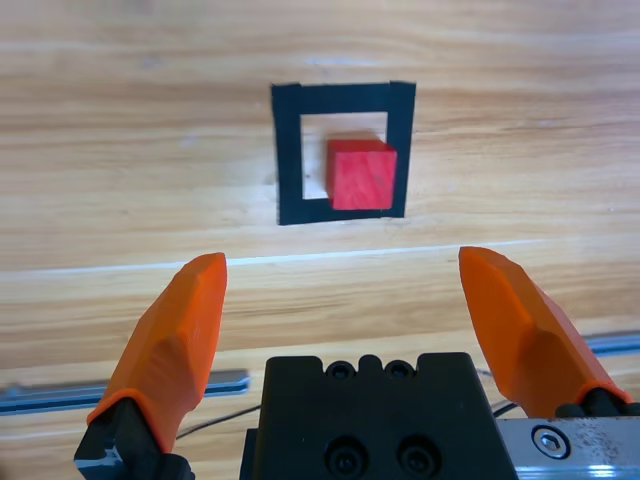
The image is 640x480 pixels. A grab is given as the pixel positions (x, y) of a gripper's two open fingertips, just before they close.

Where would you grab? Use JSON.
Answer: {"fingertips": [[312, 169], [396, 168]]}

